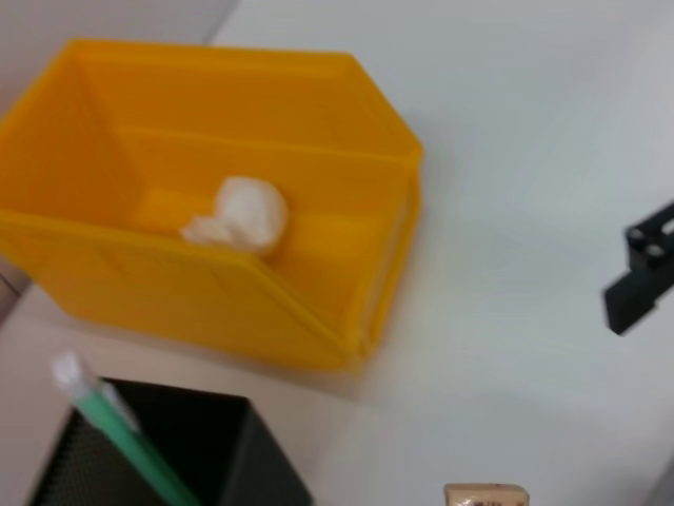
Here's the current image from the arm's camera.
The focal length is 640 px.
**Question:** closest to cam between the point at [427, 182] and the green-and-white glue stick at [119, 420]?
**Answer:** the green-and-white glue stick at [119, 420]

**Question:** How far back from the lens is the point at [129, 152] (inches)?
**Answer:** 16.9 in

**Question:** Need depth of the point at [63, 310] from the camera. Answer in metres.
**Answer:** 0.402 m

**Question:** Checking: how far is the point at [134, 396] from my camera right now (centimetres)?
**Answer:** 25.4 cm

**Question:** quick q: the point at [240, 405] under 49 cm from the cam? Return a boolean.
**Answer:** true

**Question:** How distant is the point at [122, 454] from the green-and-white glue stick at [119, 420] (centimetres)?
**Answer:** 3.1 cm

